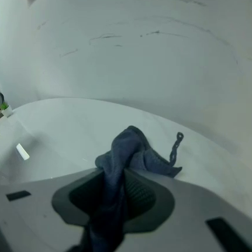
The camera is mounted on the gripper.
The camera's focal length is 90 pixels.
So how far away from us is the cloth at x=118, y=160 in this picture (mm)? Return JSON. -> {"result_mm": 105}
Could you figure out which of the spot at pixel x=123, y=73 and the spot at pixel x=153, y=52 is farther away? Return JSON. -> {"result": "spot at pixel x=123, y=73"}
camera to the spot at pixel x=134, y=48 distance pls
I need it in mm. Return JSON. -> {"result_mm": 158}
